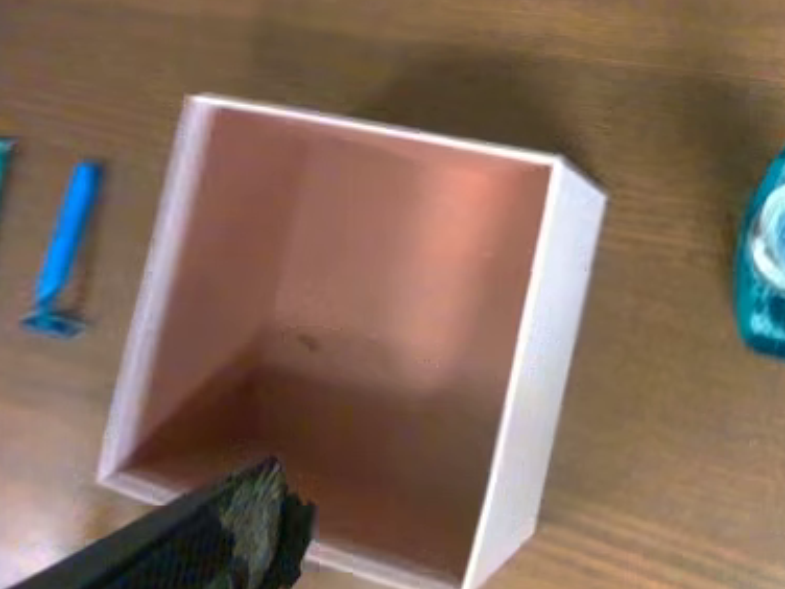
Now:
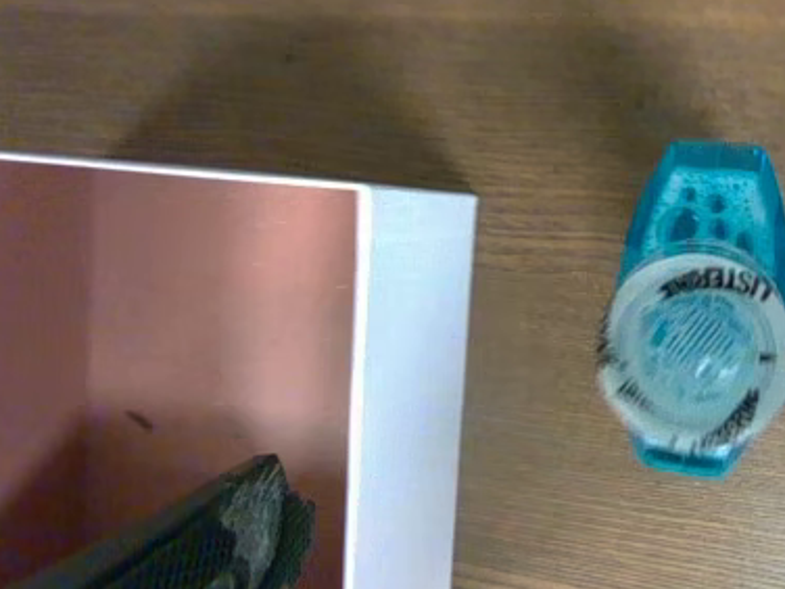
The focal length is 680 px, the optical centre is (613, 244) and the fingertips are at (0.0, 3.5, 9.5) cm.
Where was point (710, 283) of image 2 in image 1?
out of view
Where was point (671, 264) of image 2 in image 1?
out of view
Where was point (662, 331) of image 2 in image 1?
out of view
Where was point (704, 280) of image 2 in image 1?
out of view
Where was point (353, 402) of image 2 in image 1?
[524, 320]
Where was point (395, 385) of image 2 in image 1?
[548, 316]
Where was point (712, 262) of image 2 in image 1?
out of view
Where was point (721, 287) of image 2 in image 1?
out of view
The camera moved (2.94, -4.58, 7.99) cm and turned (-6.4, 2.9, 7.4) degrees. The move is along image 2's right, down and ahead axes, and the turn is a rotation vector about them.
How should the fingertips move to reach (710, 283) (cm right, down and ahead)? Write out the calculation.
Match in image 1: out of view, so can't triangulate
Depth by eye ≈ 10.3 cm
Right of the camera = (x - centre x) · depth / focal length = (710 - 613) · 10.3 / 680 = 1.5 cm
Down from the camera = (y - centre y) · depth / focal length = (283 - 244) · 10.3 / 680 = 0.6 cm
From the fingertips = (right, down, depth) - fingertips = (1.5, 0.6, 10.3) - (0.0, 3.5, 9.5) = (1.5, -2.9, 0.8) cm
Between the fingers? no
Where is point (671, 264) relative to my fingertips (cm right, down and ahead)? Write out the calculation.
Match in image 1: out of view, so can't triangulate
Depth by eye ≈ 10.5 cm
Right of the camera = (x - centre x) · depth / focal length = (671 - 613) · 10.5 / 680 = 0.9 cm
Down from the camera = (y - centre y) · depth / focal length = (264 - 244) · 10.5 / 680 = 0.3 cm
From the fingertips = (right, down, depth) - fingertips = (0.9, 0.3, 10.5) - (0.0, 3.5, 9.5) = (0.9, -3.2, 1.0) cm
Between the fingers? no
